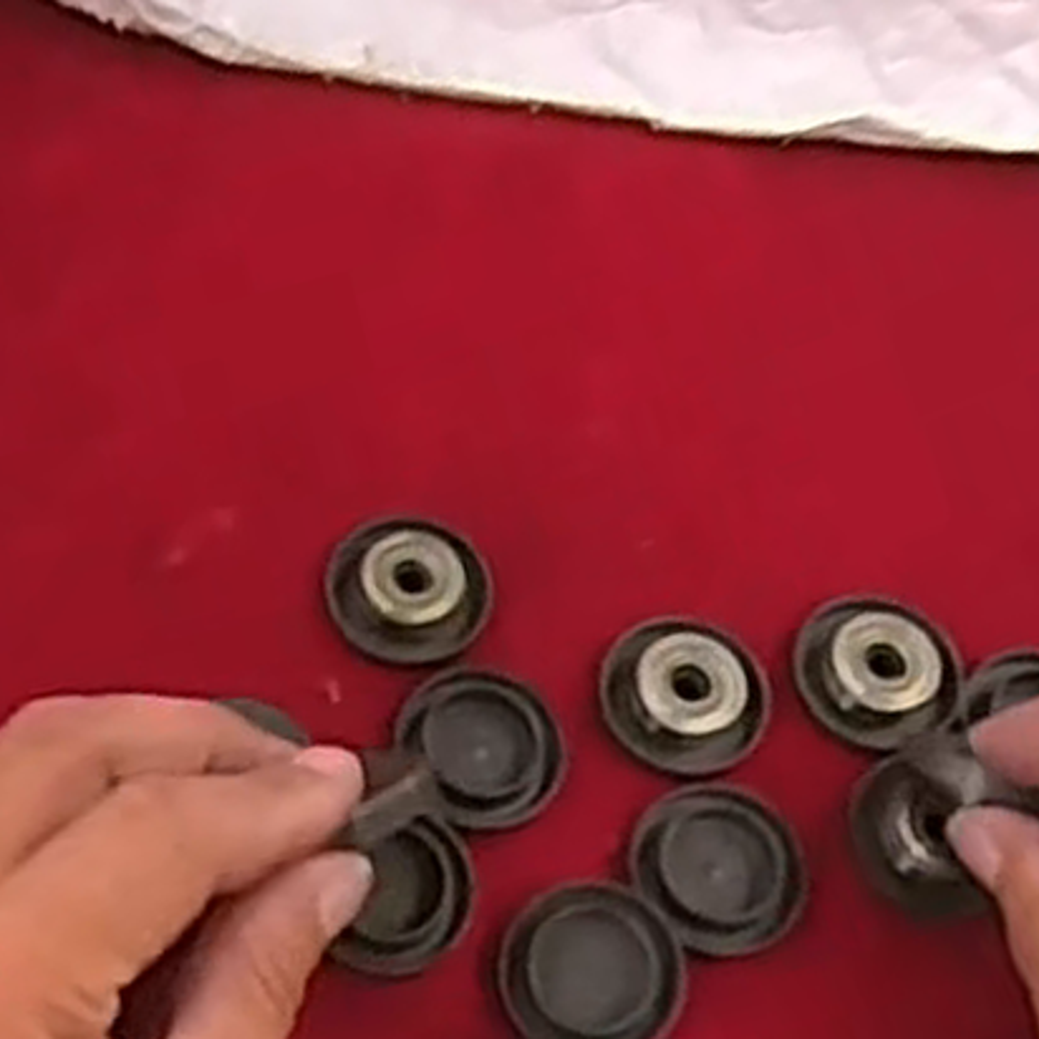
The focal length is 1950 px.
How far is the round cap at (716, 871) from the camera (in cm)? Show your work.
Edges: (627, 871), (803, 871)
Actual span ~ 3.4 cm
Apparent span = 803 - 627 = 176 px
Depth = focal length * actual span / apparent span = 1950 * 3.4 / 176 = 37.7 cm
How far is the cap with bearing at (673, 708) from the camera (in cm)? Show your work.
Edges: (597, 698), (770, 698)
Actual span ~ 3.5 cm
Apparent span = 770 - 597 = 173 px
Depth = focal length * actual span / apparent span = 1950 * 3.5 / 173 = 39.5 cm
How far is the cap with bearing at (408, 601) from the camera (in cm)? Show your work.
Edges: (323, 591), (492, 591)
Actual span ~ 3.5 cm
Apparent span = 492 - 323 = 169 px
Depth = focal length * actual span / apparent span = 1950 * 3.5 / 169 = 40.4 cm
